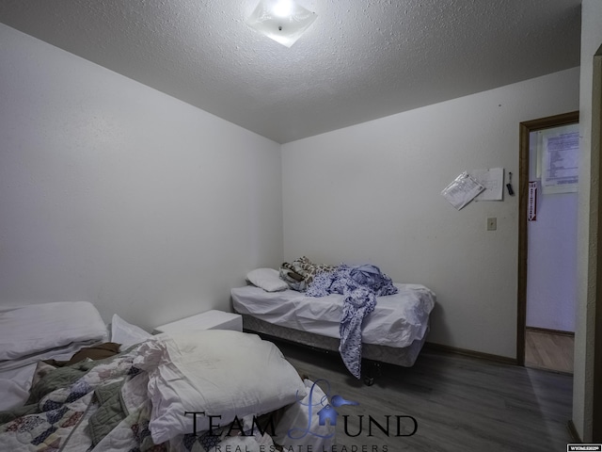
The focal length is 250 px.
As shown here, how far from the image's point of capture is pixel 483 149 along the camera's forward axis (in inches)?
89.0

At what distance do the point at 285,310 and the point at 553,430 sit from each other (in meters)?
1.86

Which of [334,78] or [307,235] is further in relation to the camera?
[307,235]

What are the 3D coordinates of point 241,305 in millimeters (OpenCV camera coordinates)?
(-623, 829, 2582)

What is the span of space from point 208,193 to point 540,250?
3.82m

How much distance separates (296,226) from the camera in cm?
340

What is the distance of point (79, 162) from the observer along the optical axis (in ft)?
5.52

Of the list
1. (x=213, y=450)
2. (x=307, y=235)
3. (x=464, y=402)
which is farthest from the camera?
(x=307, y=235)

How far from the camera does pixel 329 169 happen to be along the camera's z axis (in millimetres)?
3090

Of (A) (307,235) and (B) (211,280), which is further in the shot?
(A) (307,235)

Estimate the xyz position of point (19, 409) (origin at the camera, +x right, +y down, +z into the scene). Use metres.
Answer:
(-1.00, 0.65, 0.88)

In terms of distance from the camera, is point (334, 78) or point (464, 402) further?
point (334, 78)

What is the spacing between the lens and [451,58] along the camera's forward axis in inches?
69.8

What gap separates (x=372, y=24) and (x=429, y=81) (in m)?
0.86

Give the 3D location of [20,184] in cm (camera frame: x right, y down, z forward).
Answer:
(-165, -25, 146)

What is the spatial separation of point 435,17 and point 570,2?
683mm

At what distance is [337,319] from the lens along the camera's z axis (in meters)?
1.99

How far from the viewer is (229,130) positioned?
9.09 ft

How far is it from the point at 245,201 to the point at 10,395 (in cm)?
223

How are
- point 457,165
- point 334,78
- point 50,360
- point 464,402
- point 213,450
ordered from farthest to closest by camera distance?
point 457,165
point 334,78
point 464,402
point 50,360
point 213,450

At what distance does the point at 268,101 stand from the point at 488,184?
2.15m

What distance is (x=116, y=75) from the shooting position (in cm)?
187

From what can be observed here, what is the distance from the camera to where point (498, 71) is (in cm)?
193
